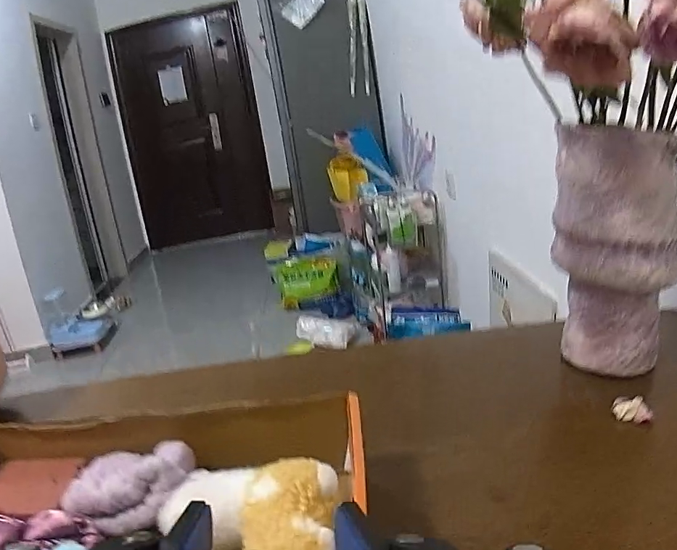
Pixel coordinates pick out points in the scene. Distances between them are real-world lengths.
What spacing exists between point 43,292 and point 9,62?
55.26 inches

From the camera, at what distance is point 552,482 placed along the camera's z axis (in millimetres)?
353

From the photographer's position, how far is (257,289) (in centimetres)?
328.6

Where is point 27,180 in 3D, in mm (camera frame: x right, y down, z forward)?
(-1721, -617, 2678)

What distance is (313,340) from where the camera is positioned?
7.876 ft

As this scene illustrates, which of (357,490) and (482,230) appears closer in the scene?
(357,490)

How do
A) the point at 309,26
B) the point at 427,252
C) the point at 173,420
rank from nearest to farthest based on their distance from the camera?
1. the point at 173,420
2. the point at 427,252
3. the point at 309,26

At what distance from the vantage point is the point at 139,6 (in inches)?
162.27

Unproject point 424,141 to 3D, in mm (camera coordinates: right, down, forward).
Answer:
(344, -538, 2101)

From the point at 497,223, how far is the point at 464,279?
1.387 ft

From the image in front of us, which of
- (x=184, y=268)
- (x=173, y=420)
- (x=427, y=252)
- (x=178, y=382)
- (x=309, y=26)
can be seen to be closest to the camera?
(x=173, y=420)

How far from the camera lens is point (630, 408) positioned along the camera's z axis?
41.1 centimetres

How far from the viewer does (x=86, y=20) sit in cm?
387.9

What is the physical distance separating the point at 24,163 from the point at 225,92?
2.151 m

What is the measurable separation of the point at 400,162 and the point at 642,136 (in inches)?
88.80

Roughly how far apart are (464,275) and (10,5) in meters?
2.995

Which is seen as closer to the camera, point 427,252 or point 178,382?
point 178,382

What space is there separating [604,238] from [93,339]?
106.70 inches

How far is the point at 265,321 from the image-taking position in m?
2.789

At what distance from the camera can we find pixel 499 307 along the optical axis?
1.431 m

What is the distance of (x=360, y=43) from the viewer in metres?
2.789

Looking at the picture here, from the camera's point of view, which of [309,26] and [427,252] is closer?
[427,252]

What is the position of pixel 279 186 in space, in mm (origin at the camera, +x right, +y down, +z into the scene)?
(-501, -786, 4717)
